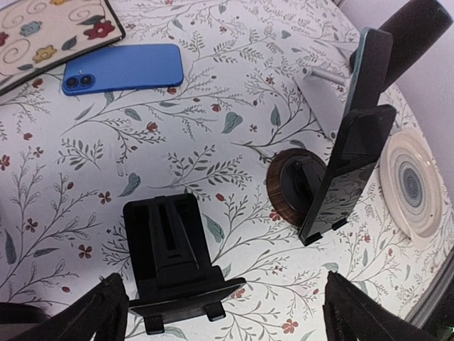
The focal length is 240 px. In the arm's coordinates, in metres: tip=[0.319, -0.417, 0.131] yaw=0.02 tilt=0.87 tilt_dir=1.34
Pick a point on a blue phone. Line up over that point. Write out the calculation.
Blue phone: pixel (128, 67)
Going straight down, the gripper lands at: (211, 284)
Gap right in the picture ≈ -0.086 m
Gap up in the picture ≈ 0.219 m
Picture right, in the arm's axes = (cos(yaw), sin(yaw)) = (cos(0.02), sin(0.02)) = (1.000, 0.020)
Picture up, in the arm's axes = (-sin(yaw), cos(yaw)) = (-0.020, 1.000)
Move = gap right × picture right + gap up × picture up = -0.086 × (1.000, 0.020) + 0.219 × (-0.020, 1.000) = (-0.090, 0.217) m
New position = tip + move = (0.319, -0.417) + (-0.090, 0.217) = (0.229, -0.200) m
Distance to move = √((-0.090)² + 0.217²) = 0.235 m
Lined up to begin with (within 0.02 m)? 0.235 ≥ 0.02, so no
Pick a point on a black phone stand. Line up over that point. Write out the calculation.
Black phone stand: pixel (180, 287)
Going straight down, the gripper lands at: (211, 284)
Gap right in the picture ≈ -0.016 m
Gap up in the picture ≈ -0.003 m
Picture right, in the arm's axes = (cos(yaw), sin(yaw)) = (cos(0.02), sin(0.02)) = (1.000, 0.020)
Picture up, in the arm's axes = (-sin(yaw), cos(yaw)) = (-0.020, 1.000)
Move = gap right × picture right + gap up × picture up = -0.016 × (1.000, 0.020) + (-0.003) × (-0.020, 1.000) = (-0.016, -0.003) m
New position = tip + move = (0.319, -0.417) + (-0.016, -0.003) = (0.303, -0.420) m
Distance to move = √((-0.016)² + (-0.003)²) = 0.016 m
Lined up to begin with (within 0.02 m)? 0.016 < 0.02, so yes
